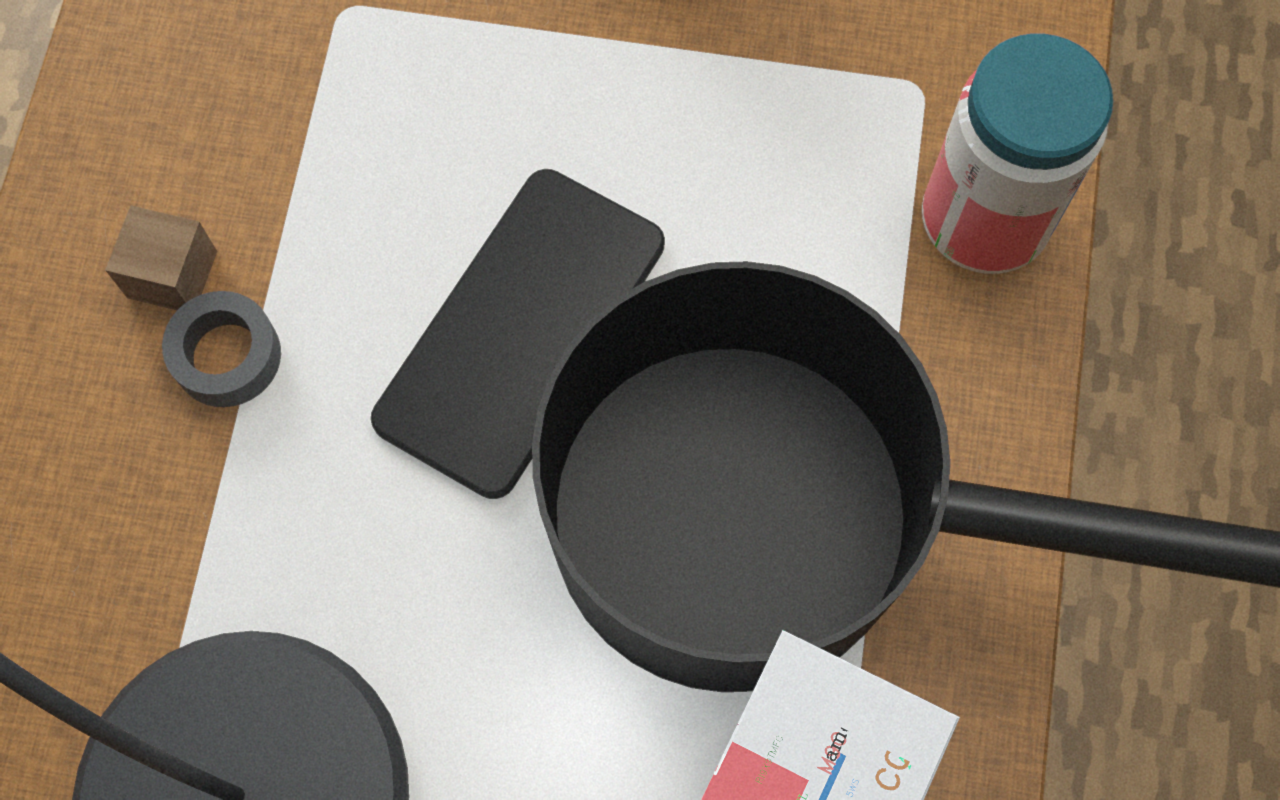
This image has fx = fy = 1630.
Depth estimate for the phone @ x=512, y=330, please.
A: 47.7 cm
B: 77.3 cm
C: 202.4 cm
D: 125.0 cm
B: 77.3 cm

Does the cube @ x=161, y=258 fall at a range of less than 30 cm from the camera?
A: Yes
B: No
B: No

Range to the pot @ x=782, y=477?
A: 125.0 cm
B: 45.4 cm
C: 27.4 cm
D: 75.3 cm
D: 75.3 cm

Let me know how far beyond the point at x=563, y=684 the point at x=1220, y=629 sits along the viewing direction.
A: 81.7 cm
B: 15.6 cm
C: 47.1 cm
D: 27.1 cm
A: 81.7 cm

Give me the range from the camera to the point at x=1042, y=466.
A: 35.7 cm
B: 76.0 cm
B: 76.0 cm

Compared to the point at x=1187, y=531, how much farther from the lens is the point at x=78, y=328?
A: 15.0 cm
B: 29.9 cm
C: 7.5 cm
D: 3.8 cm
A: 15.0 cm

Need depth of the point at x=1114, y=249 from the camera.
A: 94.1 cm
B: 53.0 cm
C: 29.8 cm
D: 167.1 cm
D: 167.1 cm

